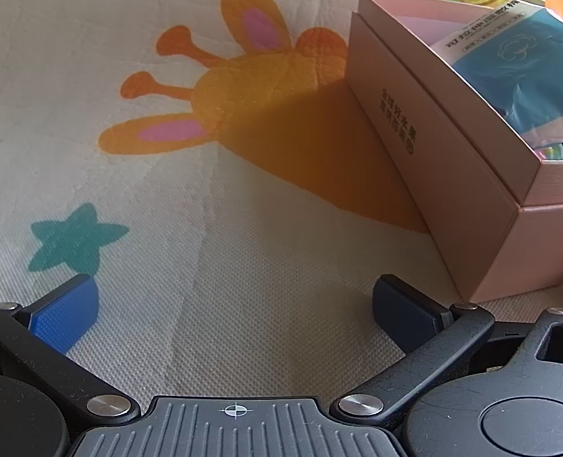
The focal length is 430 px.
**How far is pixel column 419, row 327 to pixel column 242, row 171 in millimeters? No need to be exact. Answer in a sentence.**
A straight line from pixel column 419, row 327 to pixel column 242, row 171 would be 130mm long.

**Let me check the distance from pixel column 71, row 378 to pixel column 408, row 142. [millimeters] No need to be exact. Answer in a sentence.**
In the real scene, pixel column 71, row 378 and pixel column 408, row 142 are separated by 183mm, point to point.

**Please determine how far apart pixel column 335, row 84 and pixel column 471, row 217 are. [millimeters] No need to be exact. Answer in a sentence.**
Pixel column 335, row 84 and pixel column 471, row 217 sit about 171mm from each other.

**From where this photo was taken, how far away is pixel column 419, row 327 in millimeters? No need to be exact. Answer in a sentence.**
The image puts pixel column 419, row 327 at a depth of 112mm.

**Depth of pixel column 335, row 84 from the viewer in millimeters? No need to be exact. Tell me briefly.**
Pixel column 335, row 84 sits 290mm from the camera.

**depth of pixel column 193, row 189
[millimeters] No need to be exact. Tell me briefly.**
Measured from the camera, pixel column 193, row 189 is 201mm away.

